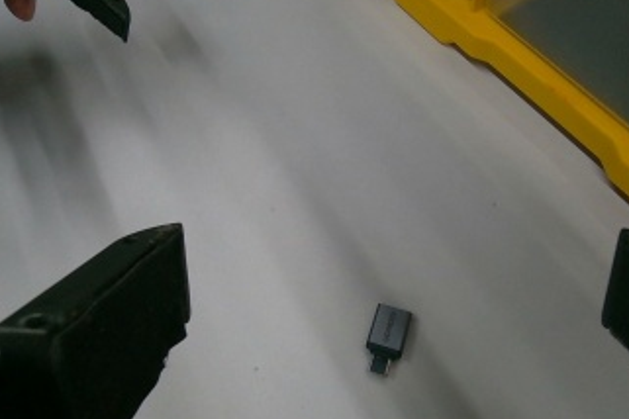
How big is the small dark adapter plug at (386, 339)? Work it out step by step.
Real size ≈ 2.6 cm
Edges: (377, 373), (395, 309)
Size in pixels = sqrt((395 - 377)^2 + (373 - 309)^2) = 66 px
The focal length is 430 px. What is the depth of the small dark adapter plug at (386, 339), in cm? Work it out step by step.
Distance = focal length * real size / size in pixels = 430 * 2.6 / 66 = 16.9 cm
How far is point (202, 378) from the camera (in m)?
0.18
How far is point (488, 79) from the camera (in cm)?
23.2
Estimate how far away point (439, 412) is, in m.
0.16
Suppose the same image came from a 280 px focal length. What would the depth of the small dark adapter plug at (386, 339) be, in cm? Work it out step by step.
Distance = focal length * real size / size in pixels = 280 * 2.6 / 66 = 11.0 cm
